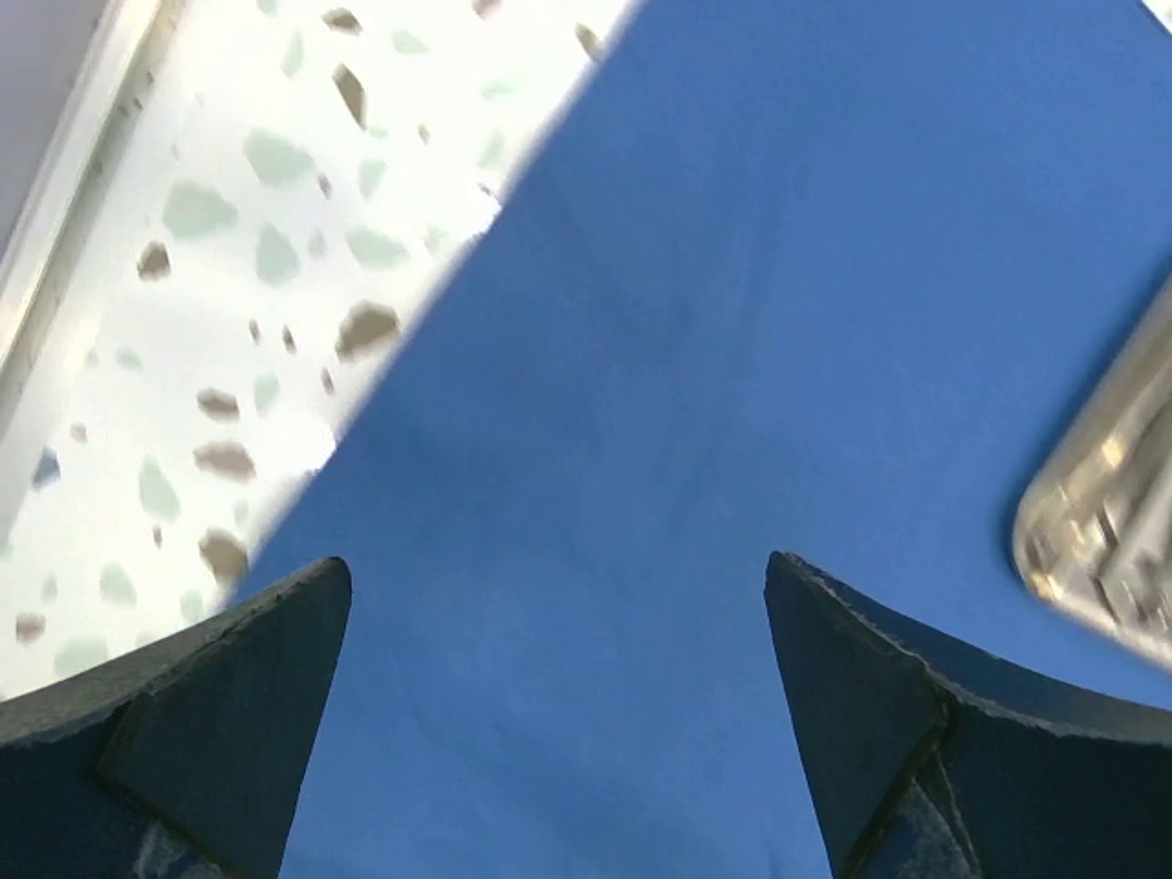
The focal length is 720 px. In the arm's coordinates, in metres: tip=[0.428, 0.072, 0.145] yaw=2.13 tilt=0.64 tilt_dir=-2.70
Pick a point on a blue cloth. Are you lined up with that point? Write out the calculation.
Blue cloth: at (808, 284)
Spot straight below the gripper: (542, 445)
Error right in the image ≈ 0.098 m
Error up in the image ≈ 0.059 m
Image right, in the arm's axes = (cos(yaw), sin(yaw)) = (cos(2.13), sin(2.13)) = (-0.531, 0.848)
Image up, in the arm's axes = (-sin(yaw), cos(yaw)) = (-0.848, -0.531)
Move = error right * image right + error up * image up = 0.098 * (-0.531, 0.848) + 0.059 * (-0.848, -0.531) = (-0.102, 0.052) m
Target = tip + move = (0.428, 0.072) + (-0.102, 0.052) = (0.326, 0.124) m
Length of the move = sqrt((-0.102)^2 + 0.052^2) = 0.114 m
Lined up (within 0.02 m)? 0.114 >= 0.02, so no
